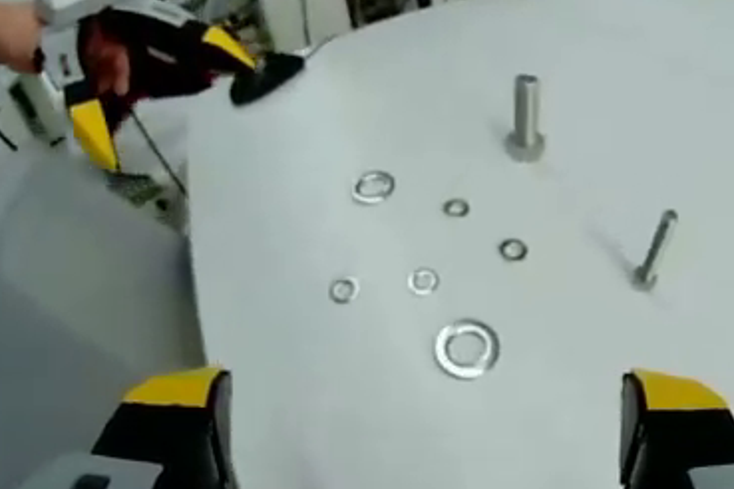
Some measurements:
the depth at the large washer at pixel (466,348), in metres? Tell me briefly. Along the camera's viewing axis, the large washer at pixel (466,348) is 0.22m out.
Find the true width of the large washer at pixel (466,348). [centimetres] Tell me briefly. Side to side, the width of the large washer at pixel (466,348) is about 4cm.
